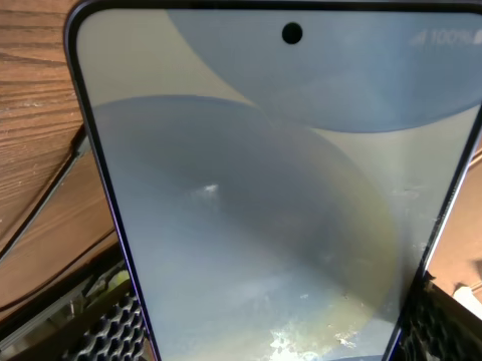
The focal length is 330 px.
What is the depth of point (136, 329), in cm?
9.4
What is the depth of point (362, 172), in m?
0.069
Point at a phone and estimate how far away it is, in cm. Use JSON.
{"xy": [285, 115], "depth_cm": 6.3}
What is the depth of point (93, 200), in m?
0.304
